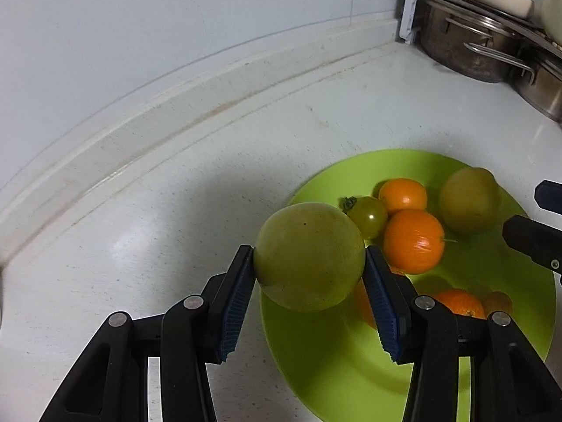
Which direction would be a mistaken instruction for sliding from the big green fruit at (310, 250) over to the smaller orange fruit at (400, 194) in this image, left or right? Left
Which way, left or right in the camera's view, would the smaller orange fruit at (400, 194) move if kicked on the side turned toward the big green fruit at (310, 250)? Right
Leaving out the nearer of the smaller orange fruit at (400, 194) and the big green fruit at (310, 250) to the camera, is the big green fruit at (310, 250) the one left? No
